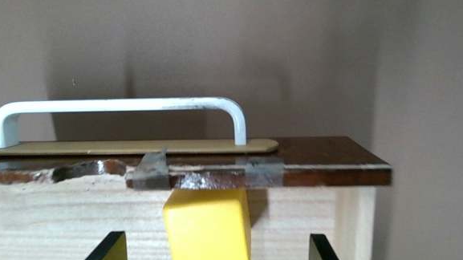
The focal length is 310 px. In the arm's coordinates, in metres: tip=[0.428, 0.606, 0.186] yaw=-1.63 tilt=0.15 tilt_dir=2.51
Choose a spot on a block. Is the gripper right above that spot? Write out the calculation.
Block: pixel (207, 231)
Spot straight below the gripper: (226, 217)
Error right in the picture ~ -0.011 m
Error up in the picture ~ -0.011 m
Picture right, in the arm's axes = (cos(yaw), sin(yaw)) = (cos(-1.63), sin(-1.63)) = (-0.059, -0.998)
Picture up, in the arm's axes = (-sin(yaw), cos(yaw)) = (0.998, -0.059)
Move = error right * picture right + error up * picture up = -0.011 * (-0.059, -0.998) + (-0.011) * (0.998, -0.059) = (-0.010, 0.012) m
Goal = tip + move = (0.428, 0.606) + (-0.010, 0.012) = (0.418, 0.618) m
Length of the move = sqrt((-0.010)**2 + 0.012**2) = 0.016 m
Lined up (within 0.02 m)? 0.016 < 0.02, so yes
